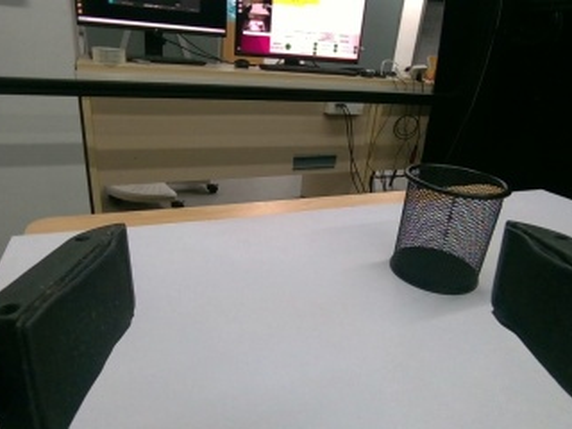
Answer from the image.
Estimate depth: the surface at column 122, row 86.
roughly 100.0 centimeters
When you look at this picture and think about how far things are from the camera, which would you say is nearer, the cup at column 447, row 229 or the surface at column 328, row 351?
the surface at column 328, row 351
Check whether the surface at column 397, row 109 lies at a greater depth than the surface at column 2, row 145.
yep
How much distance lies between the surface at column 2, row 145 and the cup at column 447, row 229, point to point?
roughly 134.3 centimeters
